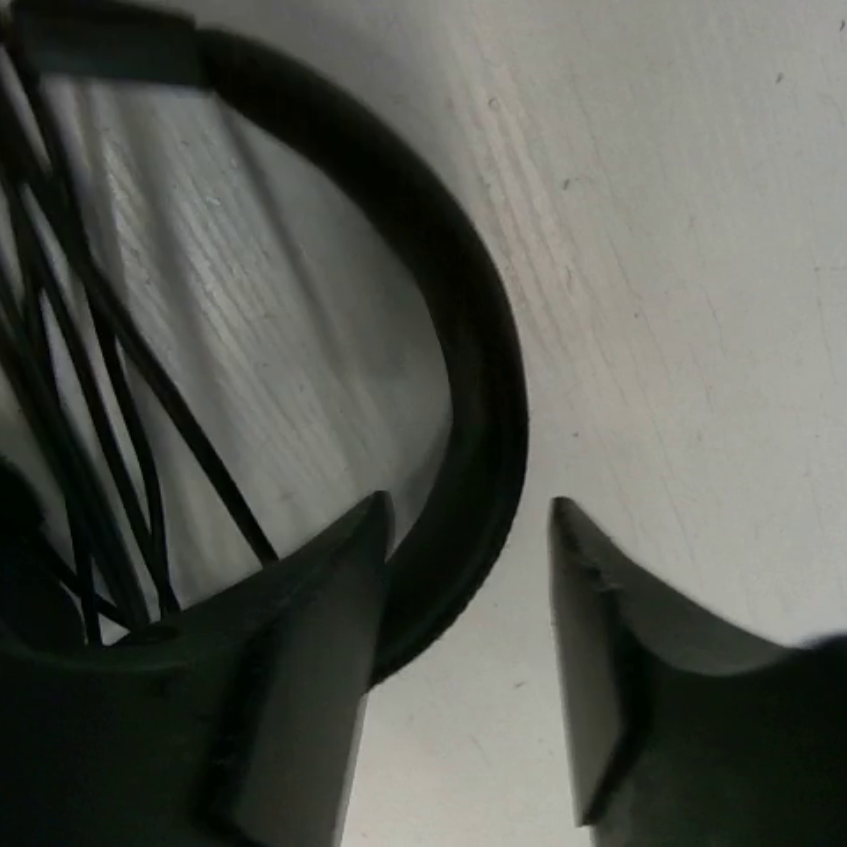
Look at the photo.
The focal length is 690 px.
Q: How far is the headband @ column 482, row 364 from the end of the gripper fingers?
A: roughly 1.6 inches
